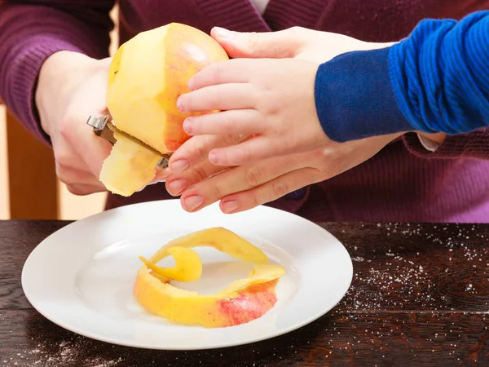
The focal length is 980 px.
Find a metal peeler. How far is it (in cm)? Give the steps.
Position in the image: (108, 135)
Edges: (88, 118), (167, 161)
Apparent span = √((167 − 88)² + (161 − 118)²) = 90 px
Real span ≈ 6.2 cm
Distance = focal length × real span ÷ apparent span = 980 × 6.2 ÷ 90 = 67.5 cm
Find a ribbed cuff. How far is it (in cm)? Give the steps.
Position in the image: (358, 97)
Edges: (338, 56), (375, 135)
Apparent span = √((375 − 338)² + (135 − 56)²) = 87 px
Real span ≈ 5.2 cm
Distance = focal length × real span ÷ apparent span = 980 × 5.2 ÷ 87 = 58.6 cm
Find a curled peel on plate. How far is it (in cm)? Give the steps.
Position in the image: (191, 270)
Edges: (135, 283), (277, 281)
Apparent span = √((277 − 135)² + (283 − 281)²) = 142 px
Real span ≈ 9.2 cm
Distance = focal length × real span ÷ apparent span = 980 × 9.2 ÷ 142 = 63.5 cm
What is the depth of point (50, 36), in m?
0.868
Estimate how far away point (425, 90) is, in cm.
56.8
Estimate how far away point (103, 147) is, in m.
0.713
